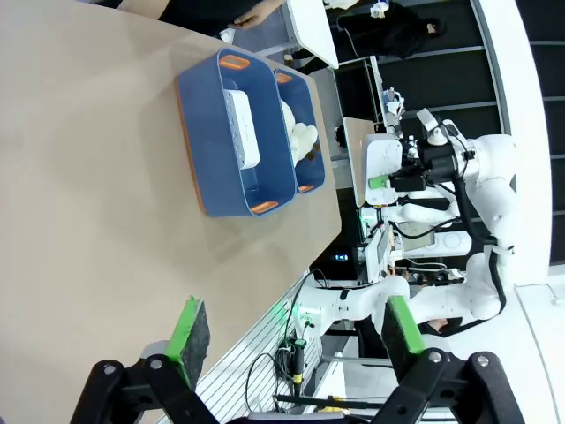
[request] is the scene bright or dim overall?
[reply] bright overall
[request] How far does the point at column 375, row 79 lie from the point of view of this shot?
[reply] 394 centimetres
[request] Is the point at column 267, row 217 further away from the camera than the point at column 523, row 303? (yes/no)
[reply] No
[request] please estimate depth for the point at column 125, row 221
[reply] 38 centimetres
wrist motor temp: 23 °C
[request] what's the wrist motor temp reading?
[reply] The wrist motor temp reads 23 °C.
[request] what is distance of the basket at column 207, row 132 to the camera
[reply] 47 centimetres
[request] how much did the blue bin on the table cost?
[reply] Can't tell the bin's price from a photo.
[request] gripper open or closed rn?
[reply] open
